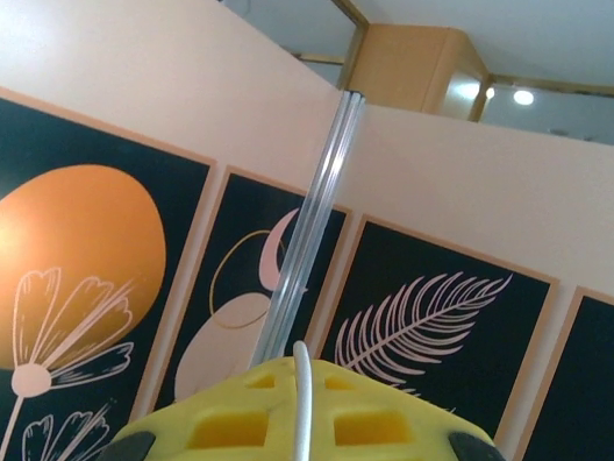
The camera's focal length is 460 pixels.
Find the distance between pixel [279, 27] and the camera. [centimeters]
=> 382.8 cm
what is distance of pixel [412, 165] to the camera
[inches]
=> 31.5 in
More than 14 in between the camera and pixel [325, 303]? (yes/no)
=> yes
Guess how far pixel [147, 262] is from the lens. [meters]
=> 0.624 m
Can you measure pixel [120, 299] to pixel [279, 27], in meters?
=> 3.696 m
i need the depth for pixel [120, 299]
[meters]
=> 0.608 m
